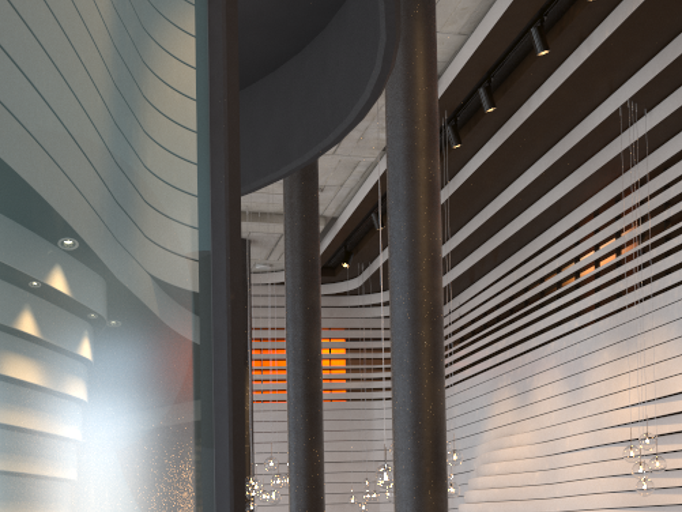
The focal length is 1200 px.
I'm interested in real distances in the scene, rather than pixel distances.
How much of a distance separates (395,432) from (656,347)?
4.83m

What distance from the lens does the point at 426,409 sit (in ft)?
26.5

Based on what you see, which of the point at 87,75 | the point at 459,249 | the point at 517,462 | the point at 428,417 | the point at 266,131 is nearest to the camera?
the point at 87,75

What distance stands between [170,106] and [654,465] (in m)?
10.3

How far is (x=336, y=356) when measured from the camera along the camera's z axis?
2095 cm

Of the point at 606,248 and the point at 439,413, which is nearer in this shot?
the point at 439,413

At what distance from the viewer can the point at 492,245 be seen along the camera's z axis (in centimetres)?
1648

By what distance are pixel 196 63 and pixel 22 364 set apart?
1.42 feet

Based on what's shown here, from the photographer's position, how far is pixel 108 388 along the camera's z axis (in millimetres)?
1232

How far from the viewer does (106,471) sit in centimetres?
121

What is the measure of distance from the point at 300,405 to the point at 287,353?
575 millimetres

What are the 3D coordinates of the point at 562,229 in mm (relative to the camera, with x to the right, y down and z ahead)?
(2723, -329, 14890)

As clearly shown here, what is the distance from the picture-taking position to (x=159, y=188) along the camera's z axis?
134 centimetres

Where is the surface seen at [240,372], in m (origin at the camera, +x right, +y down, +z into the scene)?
(-0.11, 0.13, 1.36)

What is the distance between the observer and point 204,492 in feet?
4.32

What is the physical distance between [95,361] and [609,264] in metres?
12.6

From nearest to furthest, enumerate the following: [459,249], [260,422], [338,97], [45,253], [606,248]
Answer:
[45,253] < [338,97] < [606,248] < [459,249] < [260,422]

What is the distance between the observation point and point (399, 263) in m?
8.35

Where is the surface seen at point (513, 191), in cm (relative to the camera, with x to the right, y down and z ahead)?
(208, -77, 1467)

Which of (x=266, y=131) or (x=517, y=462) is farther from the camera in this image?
(x=517, y=462)

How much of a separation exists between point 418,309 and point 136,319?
6999 mm

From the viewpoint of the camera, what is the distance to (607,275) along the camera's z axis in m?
13.4

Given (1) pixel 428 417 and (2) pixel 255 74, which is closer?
(2) pixel 255 74
